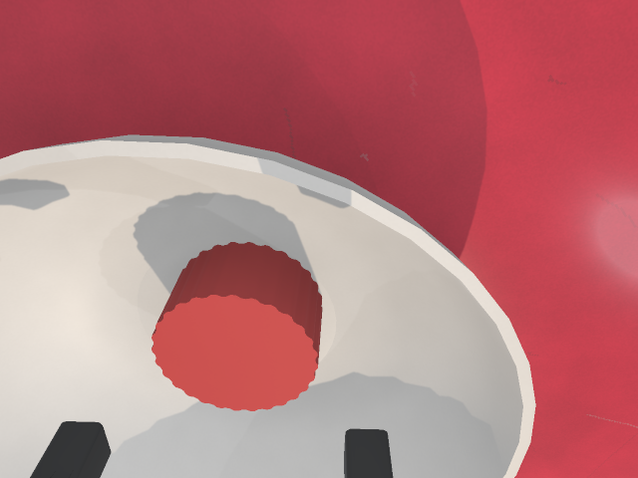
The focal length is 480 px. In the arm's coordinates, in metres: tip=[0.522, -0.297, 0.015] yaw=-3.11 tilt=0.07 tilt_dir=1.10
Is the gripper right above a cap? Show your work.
Cap: pixel (240, 328)
Where the gripper would land: (250, 339)
Offset right in the image ≈ -0.003 m
Offset up in the image ≈ 0.005 m
Image right, in the arm's axes = (cos(yaw), sin(yaw)) = (cos(-3.11), sin(-3.11)) = (-1.000, -0.032)
Image up, in the arm's axes = (-sin(yaw), cos(yaw)) = (0.032, -1.000)
Move = offset right × image right + offset up × image up = -0.003 × (-1.000, -0.032) + 0.005 × (0.032, -1.000) = (0.003, -0.005) m
New position = tip + move = (0.522, -0.297) + (0.003, -0.005) = (0.525, -0.302) m
Length of the move = √(0.003² + (-0.005)²) = 0.006 m
Lined up (within 0.02 m)? 0.006 < 0.02, so yes
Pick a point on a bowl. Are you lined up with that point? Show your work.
Bowl: pixel (127, 261)
Where the gripper would land: (250, 339)
Offset right in the image ≈ -0.046 m
Offset up in the image ≈ 0.007 m
Image right, in the arm's axes = (cos(yaw), sin(yaw)) = (cos(-3.11), sin(-3.11)) = (-1.000, -0.032)
Image up, in the arm's axes = (-sin(yaw), cos(yaw)) = (0.032, -1.000)
Move = offset right × image right + offset up × image up = -0.046 × (-1.000, -0.032) + 0.007 × (0.032, -1.000) = (0.046, -0.006) m
New position = tip + move = (0.522, -0.297) + (0.046, -0.006) = (0.568, -0.303) m
Length of the move = √(0.046² + (-0.006)²) = 0.046 m
Lined up (within 0.02 m)? 0.046 ≥ 0.02, so no
